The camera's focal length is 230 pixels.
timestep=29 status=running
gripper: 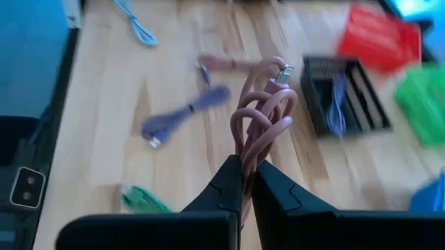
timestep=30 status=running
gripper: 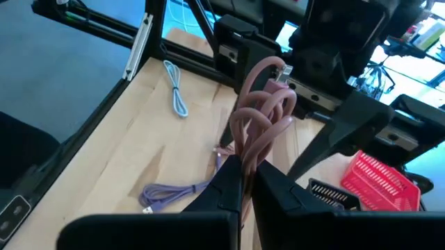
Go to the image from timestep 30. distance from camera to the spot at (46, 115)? 129.1 cm
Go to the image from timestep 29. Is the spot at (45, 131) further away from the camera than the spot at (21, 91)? nope
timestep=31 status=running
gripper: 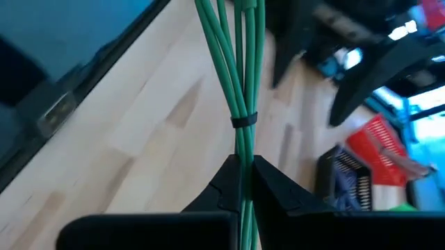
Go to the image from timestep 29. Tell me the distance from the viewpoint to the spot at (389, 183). 36.4 cm
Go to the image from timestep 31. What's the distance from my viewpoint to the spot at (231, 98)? 9.6 cm
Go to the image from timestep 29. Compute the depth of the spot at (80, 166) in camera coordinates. 31.7 cm
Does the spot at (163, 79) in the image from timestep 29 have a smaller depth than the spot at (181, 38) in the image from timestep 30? yep
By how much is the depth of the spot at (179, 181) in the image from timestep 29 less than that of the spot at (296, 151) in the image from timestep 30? 21.7 cm
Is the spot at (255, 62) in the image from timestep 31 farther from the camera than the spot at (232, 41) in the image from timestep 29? nope
